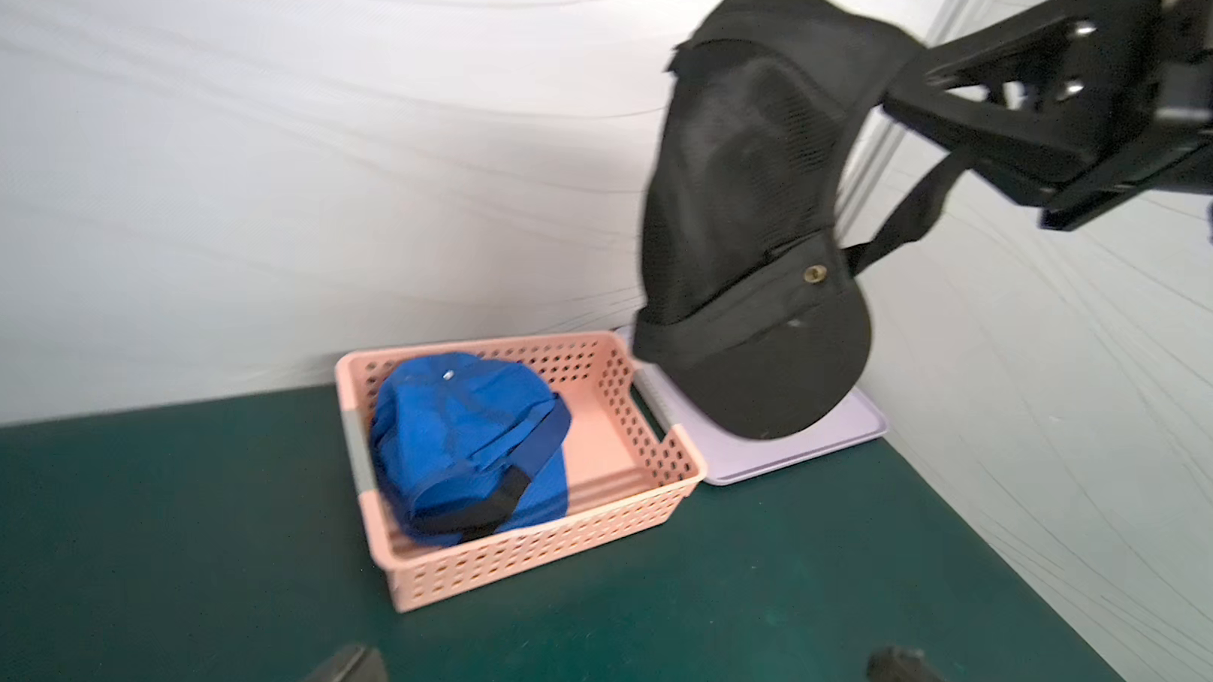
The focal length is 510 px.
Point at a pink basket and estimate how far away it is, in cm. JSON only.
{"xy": [629, 475], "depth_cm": 54.1}
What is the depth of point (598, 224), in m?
0.58
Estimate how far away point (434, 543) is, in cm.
41.5
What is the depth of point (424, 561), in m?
0.35
